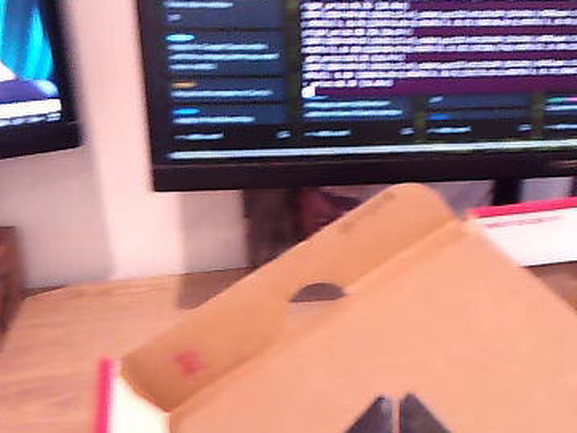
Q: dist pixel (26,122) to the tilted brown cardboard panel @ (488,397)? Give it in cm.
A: 35.4 centimetres.
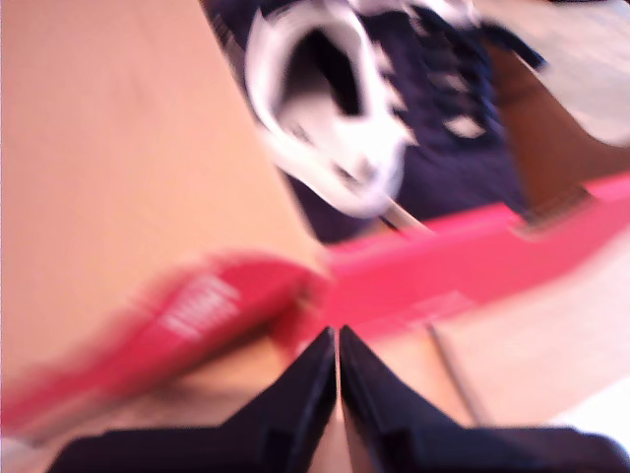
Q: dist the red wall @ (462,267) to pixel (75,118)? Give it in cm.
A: 18.1 centimetres.
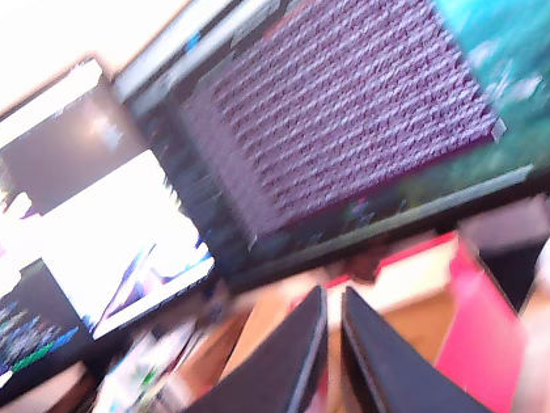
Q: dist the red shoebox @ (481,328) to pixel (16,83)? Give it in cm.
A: 69.7 centimetres.
